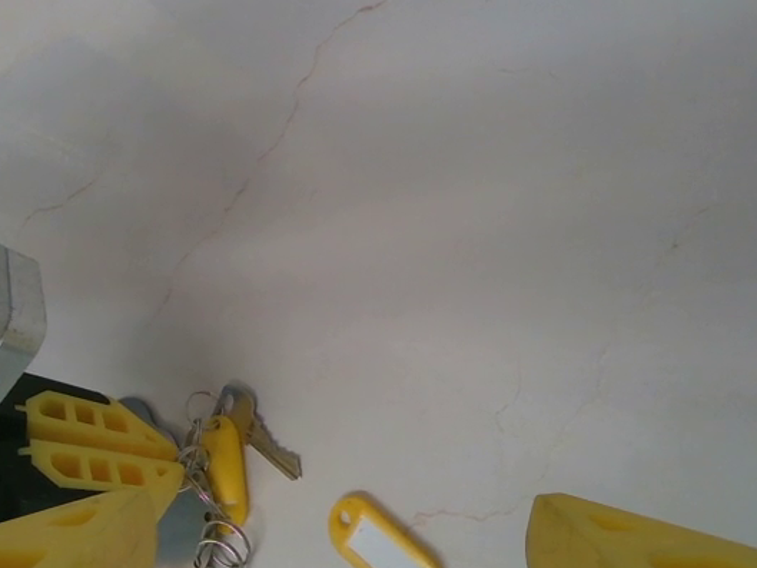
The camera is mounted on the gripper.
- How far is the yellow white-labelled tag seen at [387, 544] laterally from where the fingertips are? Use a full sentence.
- To be in line with the yellow white-labelled tag seen at [387, 544], the fingertips should slide 17 millimetres to the right.
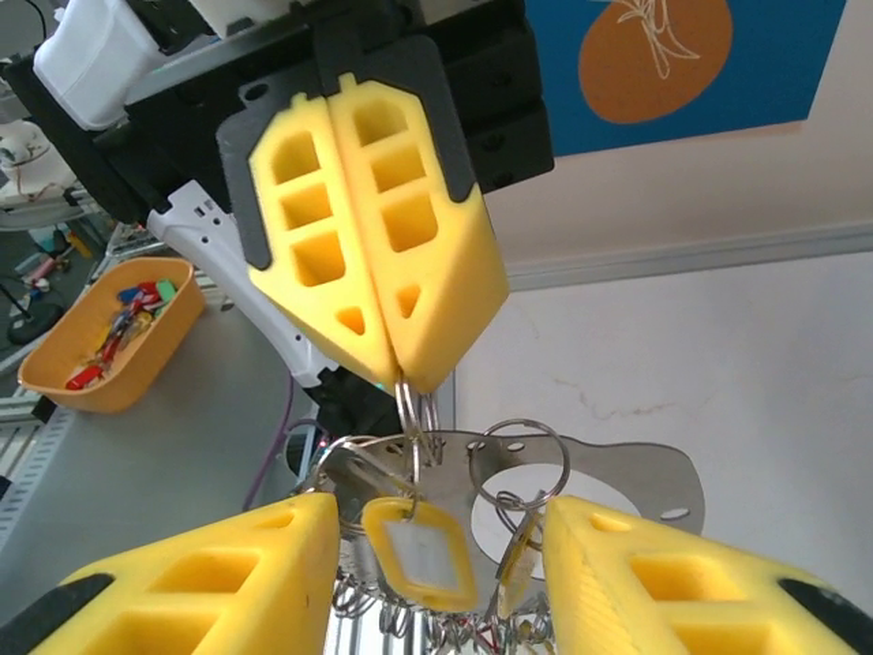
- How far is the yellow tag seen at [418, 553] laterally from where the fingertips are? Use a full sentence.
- To be in line with the yellow tag seen at [418, 553], the fingertips should slide 5 millimetres to the left.
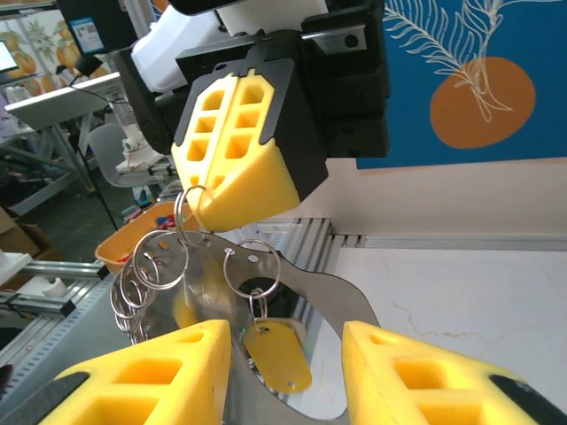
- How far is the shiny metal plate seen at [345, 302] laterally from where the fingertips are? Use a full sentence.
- To be in line with the shiny metal plate seen at [345, 302], the fingertips should slide 24 millimetres to the right.
